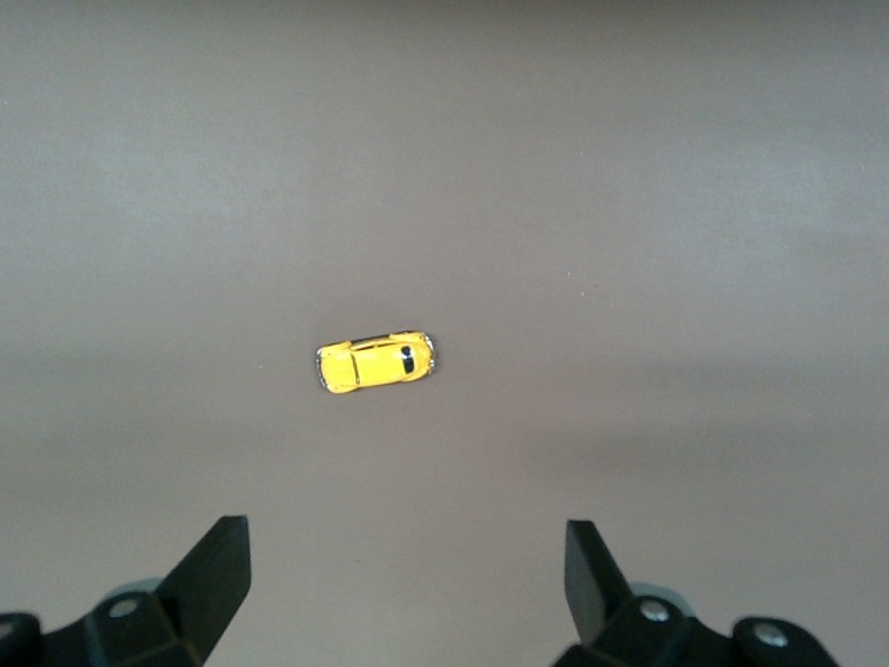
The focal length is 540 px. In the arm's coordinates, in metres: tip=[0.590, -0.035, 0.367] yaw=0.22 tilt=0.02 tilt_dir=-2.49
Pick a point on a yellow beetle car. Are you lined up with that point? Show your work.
Yellow beetle car: pixel (396, 357)
Going straight down, the gripper lands at: (439, 350)
Offset right in the image ≈ -0.038 m
Offset up in the image ≈ -0.002 m
Image right, in the arm's axes = (cos(yaw), sin(yaw)) = (cos(0.22), sin(0.22)) = (0.976, 0.218)
Image up, in the arm's axes = (-sin(yaw), cos(yaw)) = (-0.218, 0.976)
Move = offset right * image right + offset up * image up = -0.038 * (0.976, 0.218) + (-0.002) * (-0.218, 0.976) = (-0.037, -0.010) m
Target = tip + move = (0.590, -0.035) + (-0.037, -0.010) = (0.553, -0.045) m
Distance to move = sqrt((-0.037)^2 + (-0.010)^2) = 0.038 m
Lined up (within 0.02 m)? 0.038 >= 0.02, so no
